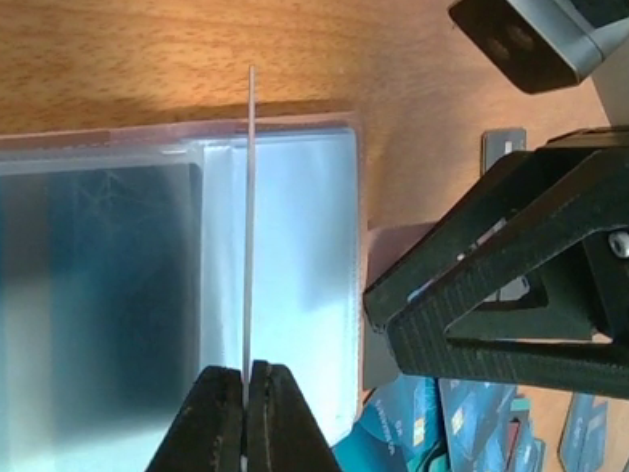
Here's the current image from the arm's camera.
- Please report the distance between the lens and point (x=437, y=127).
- 256 mm.
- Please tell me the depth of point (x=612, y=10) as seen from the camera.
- 174 mm.
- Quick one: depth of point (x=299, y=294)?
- 175 mm.
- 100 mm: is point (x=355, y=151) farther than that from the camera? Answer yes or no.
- Yes.
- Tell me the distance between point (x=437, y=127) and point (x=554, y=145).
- 53 mm.
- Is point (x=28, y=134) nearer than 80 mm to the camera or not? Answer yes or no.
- No.
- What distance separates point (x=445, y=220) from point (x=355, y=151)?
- 45 mm.
